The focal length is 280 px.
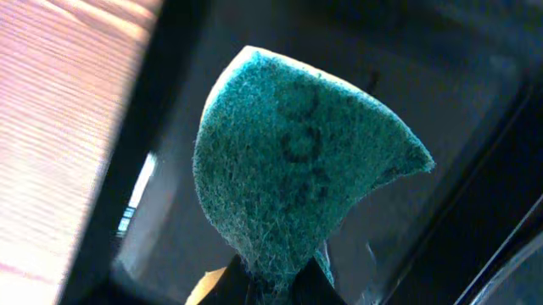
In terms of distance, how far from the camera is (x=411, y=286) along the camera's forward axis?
17.0cm

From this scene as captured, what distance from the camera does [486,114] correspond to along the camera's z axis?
0.490ft

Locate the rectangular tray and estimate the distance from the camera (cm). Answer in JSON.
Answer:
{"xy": [170, 110], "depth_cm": 16.3}

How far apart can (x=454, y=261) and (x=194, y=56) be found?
7.71 inches

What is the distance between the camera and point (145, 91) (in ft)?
0.529

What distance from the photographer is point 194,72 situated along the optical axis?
6.22 inches

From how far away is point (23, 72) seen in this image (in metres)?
0.168

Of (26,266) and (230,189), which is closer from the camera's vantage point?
(230,189)

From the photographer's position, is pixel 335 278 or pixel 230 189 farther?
pixel 335 278

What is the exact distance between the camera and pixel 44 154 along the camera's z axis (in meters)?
0.179

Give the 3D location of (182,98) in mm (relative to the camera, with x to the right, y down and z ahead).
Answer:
(-53, -32, 162)

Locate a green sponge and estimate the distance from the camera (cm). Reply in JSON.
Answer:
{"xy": [296, 169], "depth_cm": 6.7}

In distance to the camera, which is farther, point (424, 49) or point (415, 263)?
point (415, 263)

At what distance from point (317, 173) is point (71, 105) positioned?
0.573 feet

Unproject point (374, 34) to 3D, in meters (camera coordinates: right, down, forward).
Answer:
(0.054, -0.063, 0.145)

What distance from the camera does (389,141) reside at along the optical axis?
69 millimetres

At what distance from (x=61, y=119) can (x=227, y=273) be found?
170 mm

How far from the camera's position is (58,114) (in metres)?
0.172
